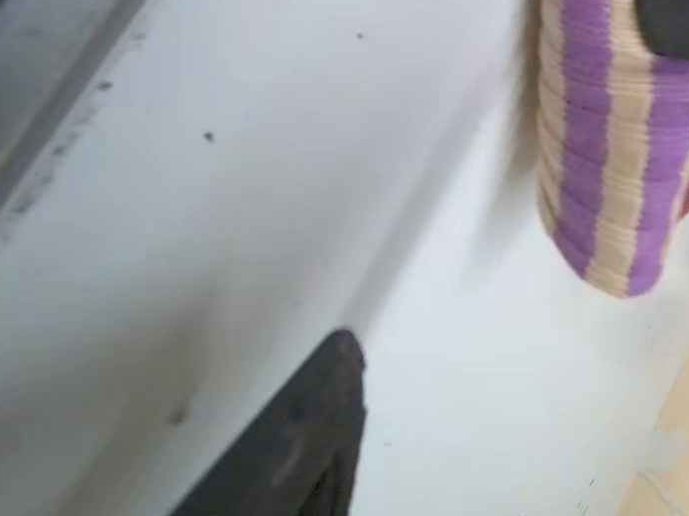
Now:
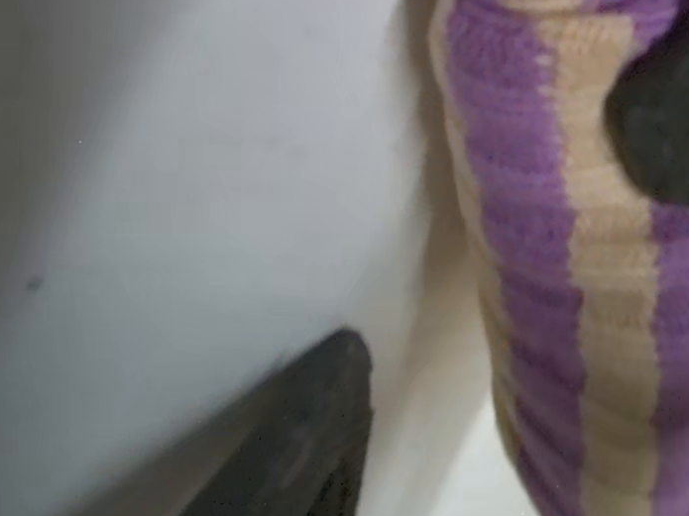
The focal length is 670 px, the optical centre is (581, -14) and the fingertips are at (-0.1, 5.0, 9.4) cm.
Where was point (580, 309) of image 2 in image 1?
[609, 112]
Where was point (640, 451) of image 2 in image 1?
[633, 198]
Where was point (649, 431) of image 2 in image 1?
[639, 184]
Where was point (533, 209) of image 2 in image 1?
[591, 49]
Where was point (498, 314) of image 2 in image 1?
[557, 127]
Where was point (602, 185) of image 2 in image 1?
[628, 41]
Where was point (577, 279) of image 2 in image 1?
[610, 89]
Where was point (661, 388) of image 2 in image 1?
[648, 157]
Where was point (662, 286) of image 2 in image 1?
[654, 99]
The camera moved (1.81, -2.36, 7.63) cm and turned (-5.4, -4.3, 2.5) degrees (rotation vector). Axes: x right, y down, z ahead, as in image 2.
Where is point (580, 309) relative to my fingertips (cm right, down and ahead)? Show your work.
Same point in image 1: (609, 112)
Lens distortion: small
Without the rotation = (609, 112) rotated by (5.4, 4.3, -2.5) degrees = (663, 46)
Parallax in y = 46 - 309 = -263 px
Pixels from centre = 46 - (-14) = 60 px
Depth = (focal length * move down - pixels from centre * move ahead) / parallax = (670 * (-2.36) - 60 * 7.63) / (-263) = (-1581.2 - 457.8) / (-263) = -2039 / (-263) = 7.8 cm
Right of the camera: about 0.0 cm
Down from the camera: about 3.5 cm
Offset = (right, down, depth) - fingertips = (0.0, 3.5, 7.8) - (-0.1, 5.0, 9.4) = (0.1, -1.5, -1.6) cm
Between the fingers? no
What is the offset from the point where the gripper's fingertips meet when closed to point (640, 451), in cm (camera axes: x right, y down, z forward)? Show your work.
Same point in image 1: (633, 198)
Lens distortion: small
Without the rotation = (633, 198) rotated by (5.4, 4.3, -2.5) degrees = (690, 128)
Parallax in y = 128 - 451 = -323 px
Pixels from centre = 128 - (-14) = 142 px
Depth = (focal length * move down - pixels from centre * move ahead) / parallax = (670 * (-2.36) - 142 * 7.63) / (-323) = (-1581.2 - 1083.46) / (-323) = -2664.66 / (-323) = 8.2 cm
Right of the camera: about 0.7 cm
Down from the camera: about 5.4 cm
Offset = (right, down, depth) - fingertips = (0.7, 5.4, 8.2) - (-0.1, 5.0, 9.4) = (0.8, 0.4, -1.2) cm
Between the fingers? yes
